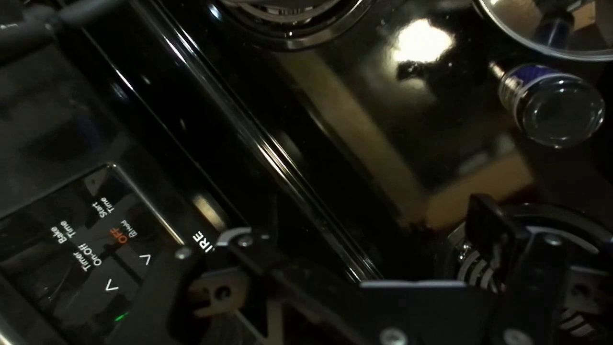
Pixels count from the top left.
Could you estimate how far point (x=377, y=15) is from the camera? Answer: Around 13.2 in.
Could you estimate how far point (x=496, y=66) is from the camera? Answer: Around 12.5 in.
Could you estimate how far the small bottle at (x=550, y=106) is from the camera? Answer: Around 8.5 in.
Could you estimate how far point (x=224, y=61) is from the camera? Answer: Around 16.0 in.
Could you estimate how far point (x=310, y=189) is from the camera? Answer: Around 16.9 in.
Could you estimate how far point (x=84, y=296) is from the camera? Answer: Around 9.2 in.
